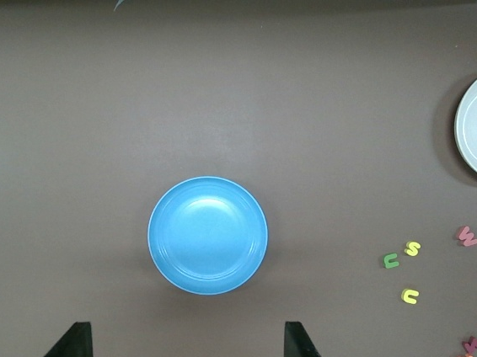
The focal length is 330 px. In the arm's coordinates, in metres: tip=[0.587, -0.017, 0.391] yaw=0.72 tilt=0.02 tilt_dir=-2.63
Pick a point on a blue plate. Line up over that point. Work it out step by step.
Blue plate: pixel (208, 225)
Where the gripper would land: (207, 222)
Offset right in the picture ≈ 0.000 m
Offset up in the picture ≈ -0.004 m
Picture right, in the arm's axes = (cos(yaw), sin(yaw)) = (cos(0.72), sin(0.72)) = (0.752, 0.659)
Picture up, in the arm's axes = (-sin(yaw), cos(yaw)) = (-0.659, 0.752)
Move = offset right · picture right + offset up · picture up = 0.000 · (0.752, 0.659) + (-0.004) · (-0.659, 0.752) = (0.003, -0.003) m
New position = tip + move = (0.587, -0.017) + (0.003, -0.003) = (0.590, -0.020) m
Distance to move = √(0.003² + (-0.003)²) = 0.004 m
Lined up already (within 0.02 m)? 0.004 < 0.02, so yes
